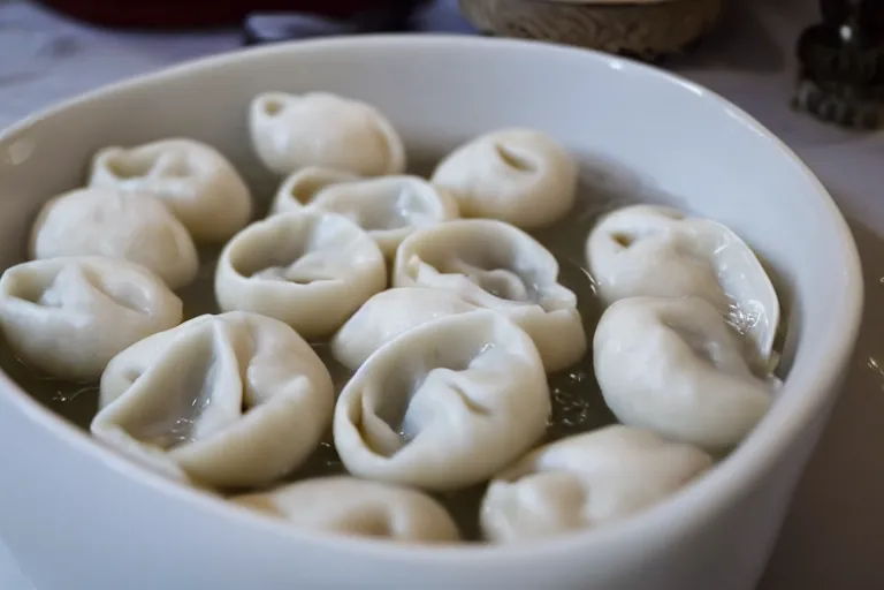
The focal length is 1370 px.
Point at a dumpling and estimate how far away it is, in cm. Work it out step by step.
Position in the image: (218, 400)
Endpoints: (100, 407), (333, 395)
Size in pixels = sqrt((333 - 100)**2 + (407 - 395)**2) = 233 px
Actual size ~ 4.0 cm
Depth = focal length * actual size / size in pixels = 1370 * 4.0 / 233 = 23.5 cm
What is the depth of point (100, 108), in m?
0.296
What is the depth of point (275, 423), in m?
0.228
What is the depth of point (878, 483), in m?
0.247
